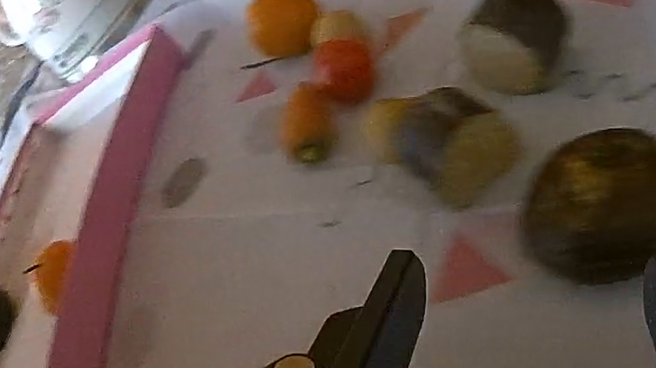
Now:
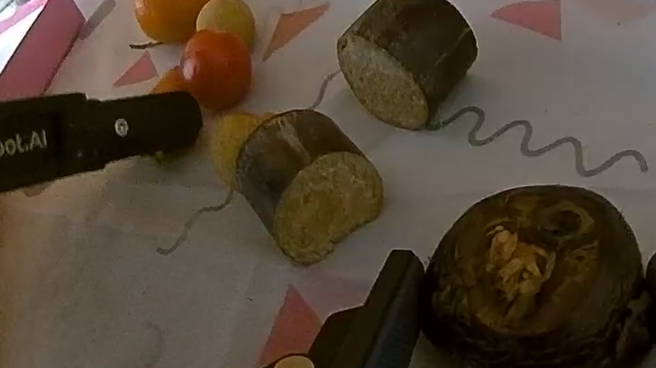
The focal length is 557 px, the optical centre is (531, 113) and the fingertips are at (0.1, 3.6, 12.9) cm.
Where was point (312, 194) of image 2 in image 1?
[464, 150]
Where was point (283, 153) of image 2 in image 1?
[439, 121]
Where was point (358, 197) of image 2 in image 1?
[499, 149]
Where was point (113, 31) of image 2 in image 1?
[219, 58]
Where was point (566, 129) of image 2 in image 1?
[651, 77]
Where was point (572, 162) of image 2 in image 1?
out of view
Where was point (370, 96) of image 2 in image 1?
[491, 73]
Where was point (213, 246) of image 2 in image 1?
[373, 212]
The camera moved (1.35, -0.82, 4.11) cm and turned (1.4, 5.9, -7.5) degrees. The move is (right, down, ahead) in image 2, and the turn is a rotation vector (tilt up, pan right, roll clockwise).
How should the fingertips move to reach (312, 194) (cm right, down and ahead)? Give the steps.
In image 1: (464, 150)
Lens distortion: too large to triangulate
Estimated depth ≈ 12.4 cm
Right of the camera ≈ -5.2 cm
Down from the camera ≈ 1.9 cm
Offset = (right, down, depth) - fingertips = (-5.2, 1.9, 12.4) - (0.1, 3.6, 12.9) = (-5.3, -1.7, -0.5) cm
Between the fingers? no
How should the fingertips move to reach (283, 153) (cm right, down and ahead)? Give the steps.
In image 1: (439, 121)
Lens distortion: too large to triangulate
Estimated depth ≈ 12.4 cm
Right of the camera ≈ -5.9 cm
Down from the camera ≈ 0.9 cm
Offset = (right, down, depth) - fingertips = (-5.9, 0.9, 12.4) - (0.1, 3.6, 12.9) = (-6.0, -2.7, -0.5) cm
Between the fingers? no
